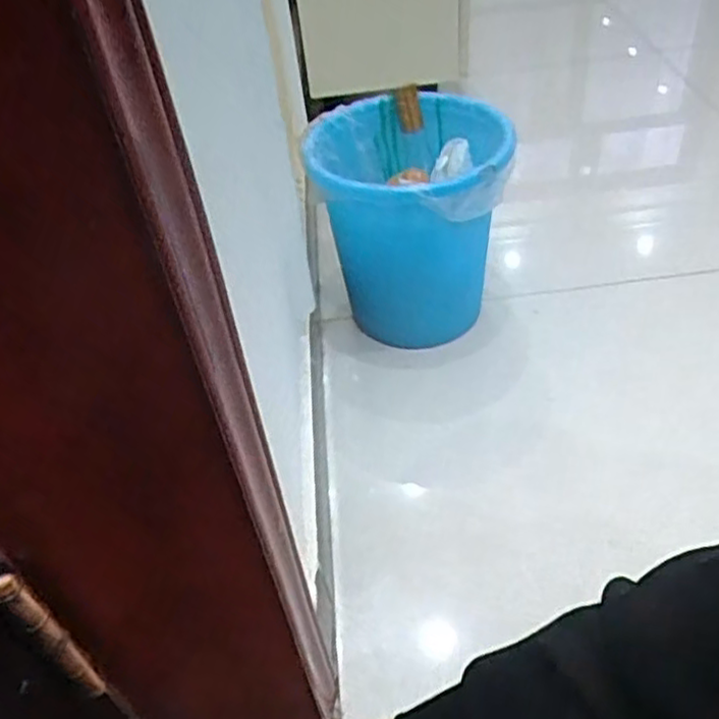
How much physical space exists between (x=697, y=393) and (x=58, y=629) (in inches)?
34.58

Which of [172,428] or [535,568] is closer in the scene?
[172,428]

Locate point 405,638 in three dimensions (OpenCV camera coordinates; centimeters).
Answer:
(4.7, 28.1, 73.5)

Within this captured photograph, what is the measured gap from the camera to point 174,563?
1.442ft

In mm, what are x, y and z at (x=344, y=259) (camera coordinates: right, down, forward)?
(-19, -127, 921)

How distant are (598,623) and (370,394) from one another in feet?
2.13

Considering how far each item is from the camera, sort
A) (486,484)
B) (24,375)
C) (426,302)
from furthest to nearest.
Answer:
(426,302)
(486,484)
(24,375)

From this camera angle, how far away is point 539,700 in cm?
27.9

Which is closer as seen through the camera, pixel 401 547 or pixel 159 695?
pixel 159 695

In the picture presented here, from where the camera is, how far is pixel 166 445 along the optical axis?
37.4 cm

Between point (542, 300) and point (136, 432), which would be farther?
point (542, 300)

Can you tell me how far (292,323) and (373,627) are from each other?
14.21 inches

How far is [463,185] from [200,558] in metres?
0.53

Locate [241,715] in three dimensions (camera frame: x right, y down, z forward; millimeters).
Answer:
(-97, 294, 602)

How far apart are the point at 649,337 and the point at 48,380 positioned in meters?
0.86

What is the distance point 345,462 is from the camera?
2.828ft

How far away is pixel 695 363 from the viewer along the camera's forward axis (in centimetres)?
101.6

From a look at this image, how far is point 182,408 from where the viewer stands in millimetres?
357

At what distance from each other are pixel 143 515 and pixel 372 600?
1.313 ft

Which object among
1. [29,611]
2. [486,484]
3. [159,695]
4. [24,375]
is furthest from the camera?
[486,484]

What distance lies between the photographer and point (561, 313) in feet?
3.32

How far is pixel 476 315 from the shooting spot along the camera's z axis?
984 millimetres

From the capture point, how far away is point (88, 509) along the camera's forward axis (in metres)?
0.40
